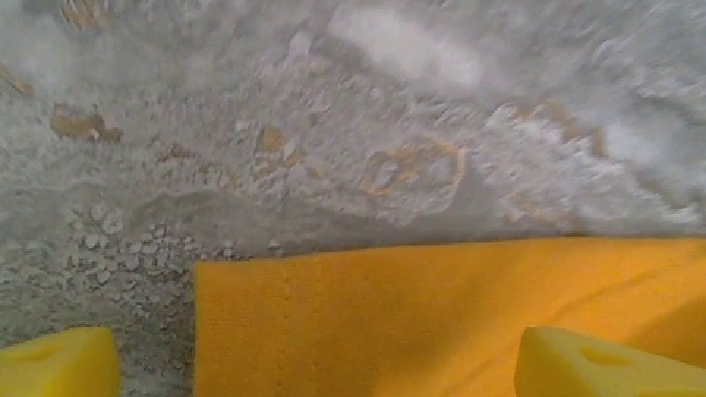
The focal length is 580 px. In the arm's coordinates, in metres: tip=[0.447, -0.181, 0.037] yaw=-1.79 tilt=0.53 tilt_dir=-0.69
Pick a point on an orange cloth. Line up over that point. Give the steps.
Orange cloth: at (355, 369)
Spot straight below the gripper: (297, 334)
Offset right in the picture ≈ 0.011 m
Offset up in the picture ≈ -0.007 m
Picture right, in the arm's axes = (cos(yaw), sin(yaw)) = (cos(-1.79), sin(-1.79)) = (-0.217, -0.976)
Picture up, in the arm's axes = (-sin(yaw), cos(yaw)) = (0.976, -0.217)
Move = offset right × picture right + offset up × picture up = 0.011 × (-0.217, -0.976) + (-0.007) × (0.976, -0.217) = (-0.009, -0.009) m
Goal = tip + move = (0.447, -0.181) + (-0.009, -0.009) = (0.438, -0.190) m
Length of the move = √((-0.009)² + (-0.009)²) = 0.013 m
Lined up before moving (within 0.02 m)? 0.013 < 0.02, so yes
